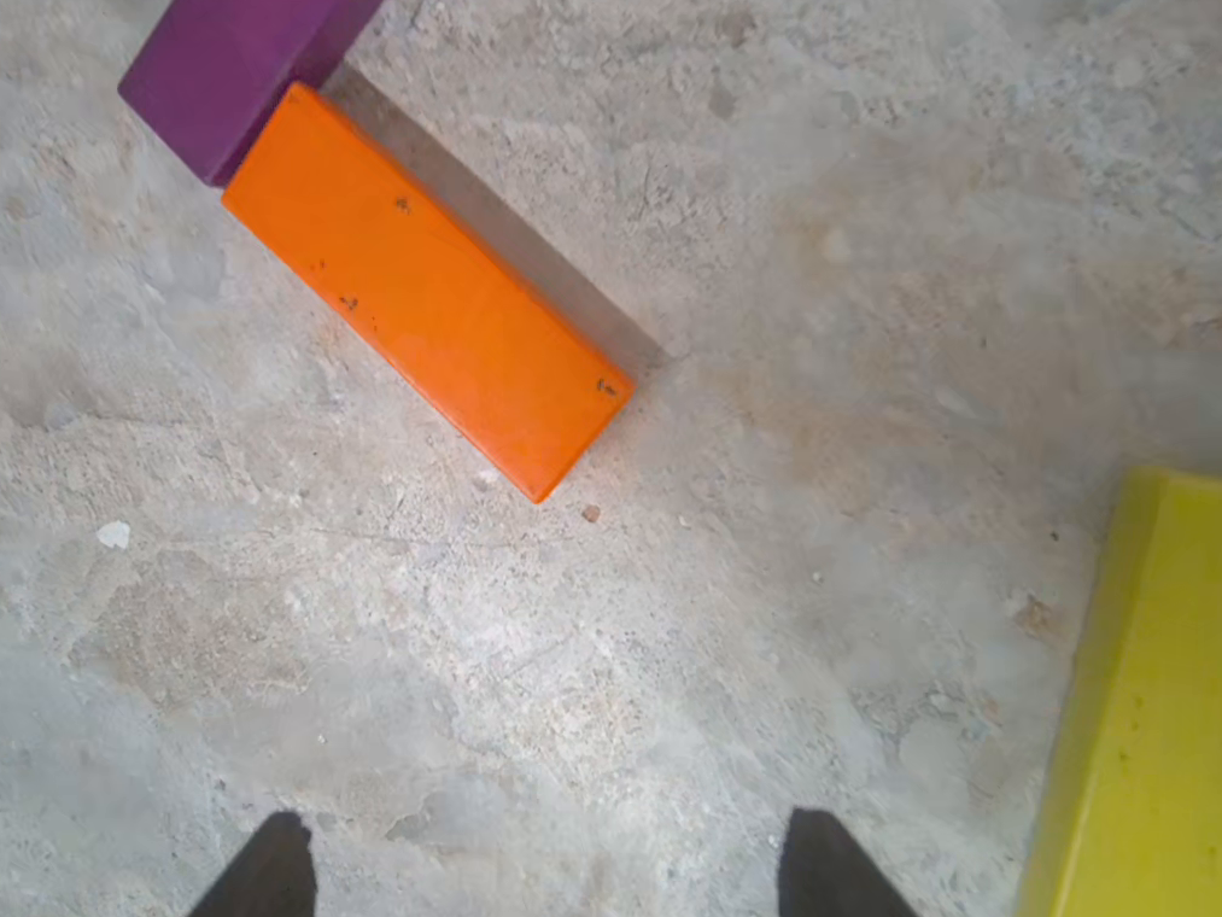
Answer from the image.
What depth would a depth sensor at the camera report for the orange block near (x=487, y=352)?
about 162 mm
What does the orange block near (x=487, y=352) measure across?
about 30 mm
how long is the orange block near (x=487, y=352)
about 91 mm
